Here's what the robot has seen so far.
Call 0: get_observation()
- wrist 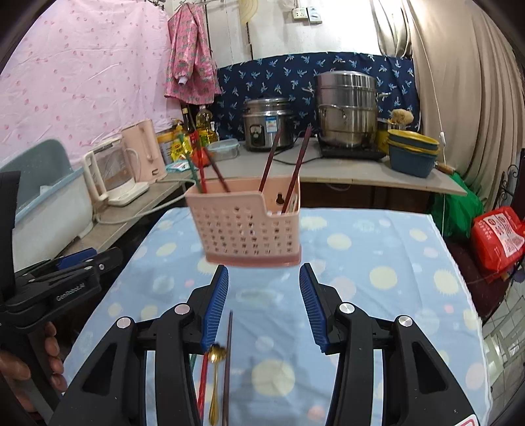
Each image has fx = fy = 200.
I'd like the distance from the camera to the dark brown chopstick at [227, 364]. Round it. approximately 8 inches
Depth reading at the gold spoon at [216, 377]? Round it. approximately 8 inches
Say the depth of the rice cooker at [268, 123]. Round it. approximately 33 inches
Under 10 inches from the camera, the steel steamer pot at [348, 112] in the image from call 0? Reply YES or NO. NO
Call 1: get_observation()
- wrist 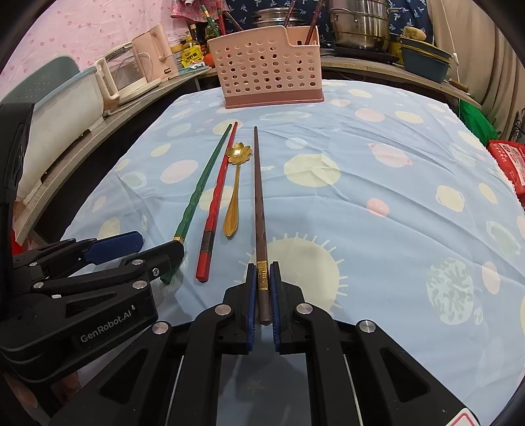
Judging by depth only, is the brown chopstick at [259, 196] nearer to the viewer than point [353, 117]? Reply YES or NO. YES
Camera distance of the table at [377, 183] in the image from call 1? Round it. approximately 6 inches
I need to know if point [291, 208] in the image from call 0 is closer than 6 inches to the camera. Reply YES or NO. NO
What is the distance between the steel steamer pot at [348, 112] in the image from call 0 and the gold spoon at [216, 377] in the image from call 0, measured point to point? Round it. approximately 34 inches
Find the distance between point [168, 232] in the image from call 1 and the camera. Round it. approximately 6 inches
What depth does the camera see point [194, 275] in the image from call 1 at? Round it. approximately 5 inches
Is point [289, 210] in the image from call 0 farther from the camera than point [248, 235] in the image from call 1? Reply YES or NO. YES
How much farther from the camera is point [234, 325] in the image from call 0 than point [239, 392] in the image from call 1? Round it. 7 inches
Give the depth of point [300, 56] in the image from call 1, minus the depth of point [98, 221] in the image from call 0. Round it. -9 inches
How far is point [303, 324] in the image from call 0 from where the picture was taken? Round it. approximately 10 inches
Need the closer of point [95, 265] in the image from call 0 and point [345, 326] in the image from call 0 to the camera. point [345, 326] in the image from call 0
